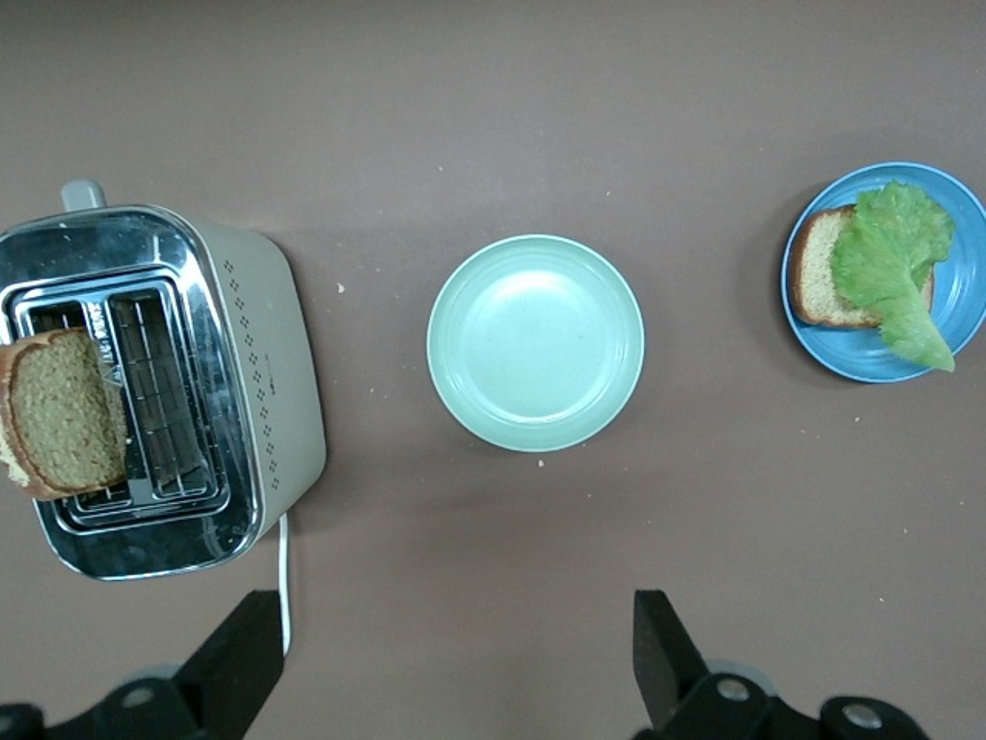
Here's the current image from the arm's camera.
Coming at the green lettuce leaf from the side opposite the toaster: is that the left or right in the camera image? right
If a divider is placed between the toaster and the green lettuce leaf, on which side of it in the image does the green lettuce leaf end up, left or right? right
